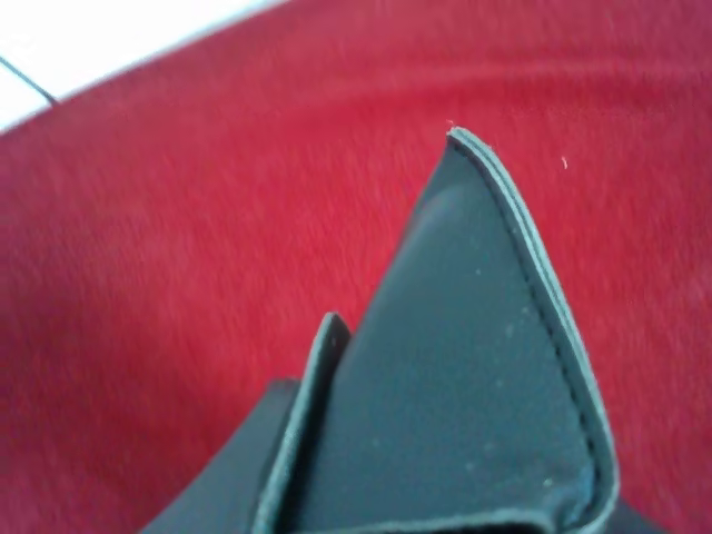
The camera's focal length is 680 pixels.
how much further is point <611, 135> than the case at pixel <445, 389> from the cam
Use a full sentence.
With the case at pixel <445, 389> set to zero depth, point <611, 135> sits at 23.9 centimeters.
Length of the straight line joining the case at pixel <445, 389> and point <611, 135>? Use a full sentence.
The straight-line distance between the case at pixel <445, 389> and point <611, 135> is 27.4 centimeters.
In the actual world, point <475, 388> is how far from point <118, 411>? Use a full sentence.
distance from point <475, 388> to point <118, 411> is roughly 25.9 centimeters
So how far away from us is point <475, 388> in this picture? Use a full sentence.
The estimated depth of point <475, 388> from the camera is 8.3 centimeters.
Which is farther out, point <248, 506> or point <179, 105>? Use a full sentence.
Looking at point <248, 506> and point <179, 105>, the one further back is point <179, 105>.
